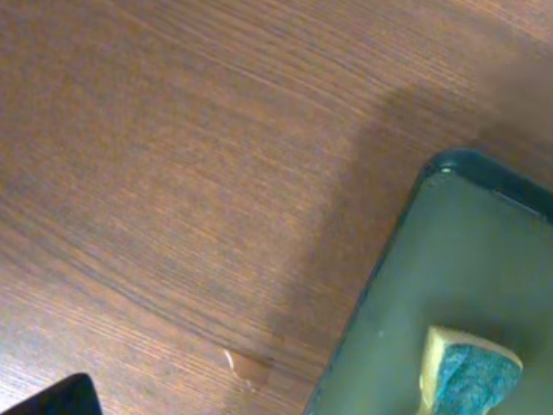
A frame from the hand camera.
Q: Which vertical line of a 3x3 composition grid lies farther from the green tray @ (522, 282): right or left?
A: left
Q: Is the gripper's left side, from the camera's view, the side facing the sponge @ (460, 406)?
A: no
